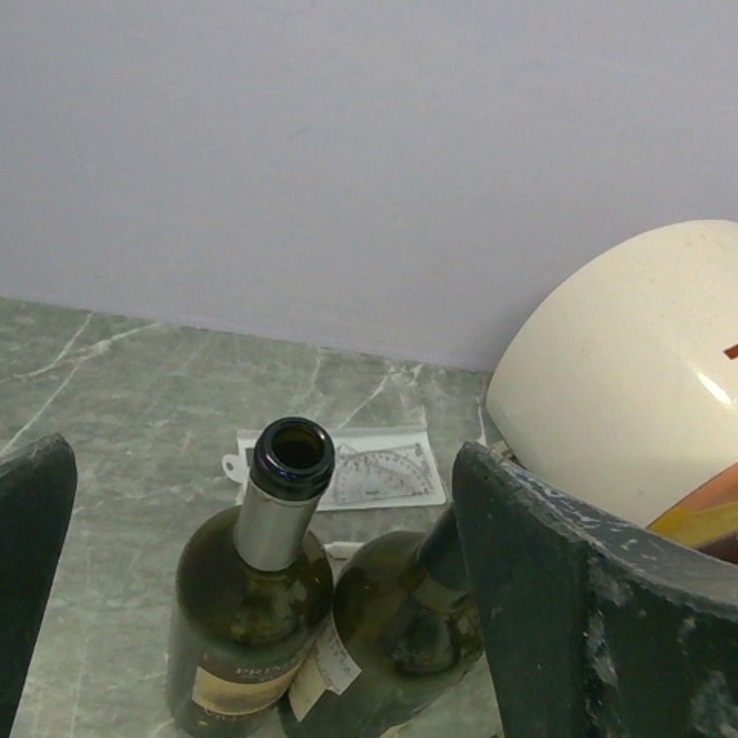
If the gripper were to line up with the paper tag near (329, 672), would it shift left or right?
right
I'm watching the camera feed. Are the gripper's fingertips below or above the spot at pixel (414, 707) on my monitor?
above
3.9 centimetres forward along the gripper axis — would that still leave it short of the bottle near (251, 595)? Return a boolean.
false
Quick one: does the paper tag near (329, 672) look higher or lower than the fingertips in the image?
lower
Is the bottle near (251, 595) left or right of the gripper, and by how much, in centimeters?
left 1.0
